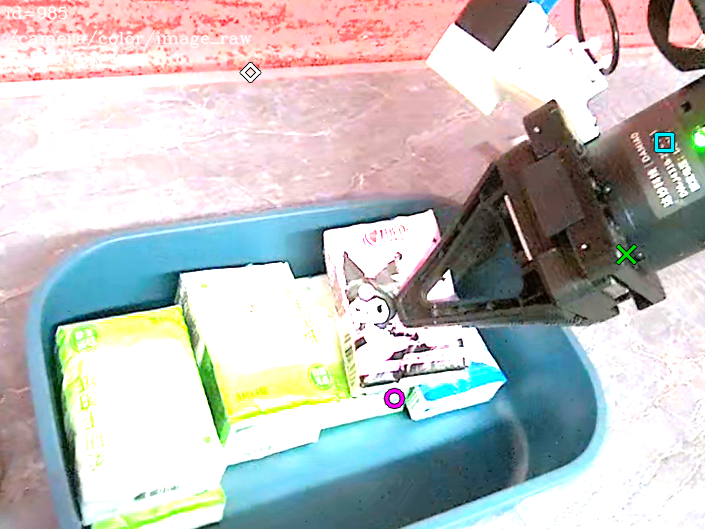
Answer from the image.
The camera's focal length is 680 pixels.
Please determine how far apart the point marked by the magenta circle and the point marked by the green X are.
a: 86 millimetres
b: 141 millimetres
b
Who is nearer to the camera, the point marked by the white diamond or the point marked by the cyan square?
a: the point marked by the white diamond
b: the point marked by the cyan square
b
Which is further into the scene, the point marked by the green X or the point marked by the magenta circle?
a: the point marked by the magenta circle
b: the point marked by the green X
a
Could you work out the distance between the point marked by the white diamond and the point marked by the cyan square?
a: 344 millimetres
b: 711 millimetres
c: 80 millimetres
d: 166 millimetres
a
